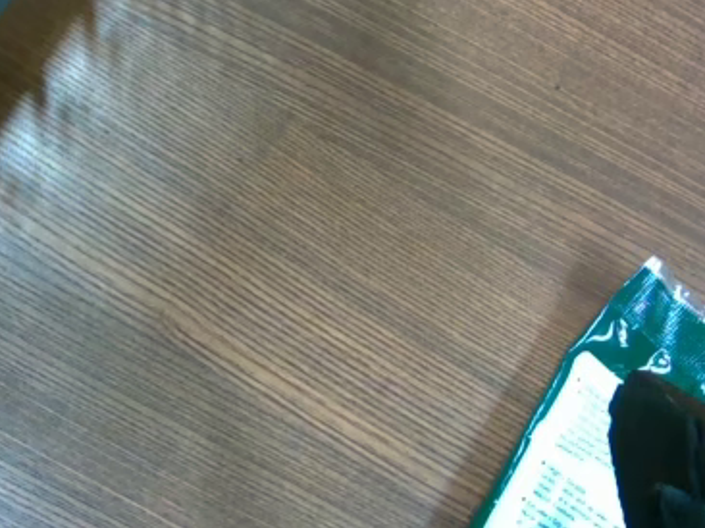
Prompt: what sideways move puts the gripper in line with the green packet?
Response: 15 cm to the right

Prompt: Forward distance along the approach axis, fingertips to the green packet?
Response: about 13 cm

